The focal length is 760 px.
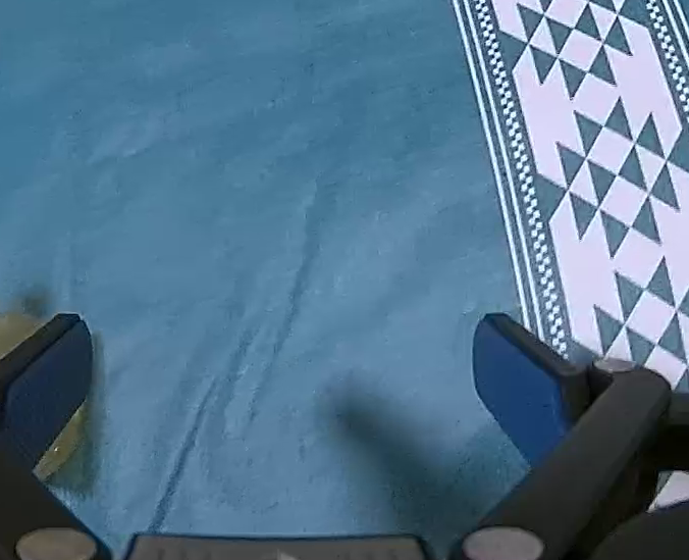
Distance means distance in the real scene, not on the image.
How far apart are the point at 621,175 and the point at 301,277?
104 millimetres

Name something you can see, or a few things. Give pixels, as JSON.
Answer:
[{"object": "patterned white band", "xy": [573, 52]}]

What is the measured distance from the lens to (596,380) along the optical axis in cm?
10.4

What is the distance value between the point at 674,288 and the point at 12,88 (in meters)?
0.29

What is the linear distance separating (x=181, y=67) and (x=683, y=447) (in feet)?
0.79

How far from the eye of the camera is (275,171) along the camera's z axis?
0.25 metres

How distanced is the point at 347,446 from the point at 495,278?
0.07 metres

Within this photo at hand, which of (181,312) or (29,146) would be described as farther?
(29,146)

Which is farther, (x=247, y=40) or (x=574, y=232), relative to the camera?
(x=247, y=40)

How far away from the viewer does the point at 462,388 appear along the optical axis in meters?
0.21

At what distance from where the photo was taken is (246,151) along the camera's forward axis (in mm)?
260

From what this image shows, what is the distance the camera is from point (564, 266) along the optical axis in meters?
0.21

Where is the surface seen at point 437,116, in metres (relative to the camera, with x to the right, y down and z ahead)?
(0.030, -0.051, 0.234)

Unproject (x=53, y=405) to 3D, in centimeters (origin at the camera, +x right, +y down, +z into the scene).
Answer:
(-4.6, 2.1, 11.5)

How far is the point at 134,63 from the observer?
290 mm

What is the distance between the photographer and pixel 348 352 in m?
0.23

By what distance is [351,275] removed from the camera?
9.28 inches

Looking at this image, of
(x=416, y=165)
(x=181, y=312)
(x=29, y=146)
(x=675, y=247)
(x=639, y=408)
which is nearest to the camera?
(x=639, y=408)
